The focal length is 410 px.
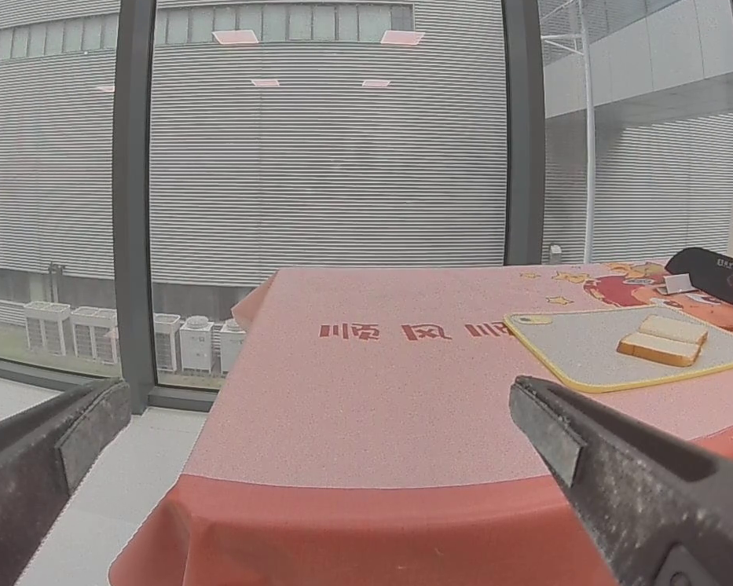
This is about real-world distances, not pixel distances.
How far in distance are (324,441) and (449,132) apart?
4.618ft

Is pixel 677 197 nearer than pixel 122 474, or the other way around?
pixel 122 474

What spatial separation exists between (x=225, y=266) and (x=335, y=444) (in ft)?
4.381

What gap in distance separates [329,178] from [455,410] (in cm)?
125.2

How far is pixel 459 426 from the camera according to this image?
298 millimetres

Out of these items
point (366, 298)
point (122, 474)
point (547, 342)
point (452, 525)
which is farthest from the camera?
point (122, 474)

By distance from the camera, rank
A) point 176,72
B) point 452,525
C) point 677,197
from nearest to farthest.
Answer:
point 452,525
point 176,72
point 677,197

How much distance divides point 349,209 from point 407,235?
0.786ft

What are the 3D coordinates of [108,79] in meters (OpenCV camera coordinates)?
(-0.976, -0.770, 1.210)

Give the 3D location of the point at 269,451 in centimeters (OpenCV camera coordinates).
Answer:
(-5.8, 10.2, 25.7)

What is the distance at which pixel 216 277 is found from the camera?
1.500 metres

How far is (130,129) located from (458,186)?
3.998 ft

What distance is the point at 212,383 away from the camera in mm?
1580

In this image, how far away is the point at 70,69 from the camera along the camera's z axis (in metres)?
1.176

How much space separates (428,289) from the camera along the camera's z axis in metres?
0.653

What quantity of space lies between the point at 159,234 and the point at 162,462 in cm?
81.8

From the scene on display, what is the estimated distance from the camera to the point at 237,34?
1.252 m

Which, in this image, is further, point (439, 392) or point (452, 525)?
point (439, 392)

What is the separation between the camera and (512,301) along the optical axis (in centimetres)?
59.3

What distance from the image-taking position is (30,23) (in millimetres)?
1085

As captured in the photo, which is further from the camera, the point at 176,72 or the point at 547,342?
the point at 176,72

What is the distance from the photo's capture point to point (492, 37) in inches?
53.72

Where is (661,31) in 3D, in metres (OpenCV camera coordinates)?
(1.387, -1.059, 1.408)
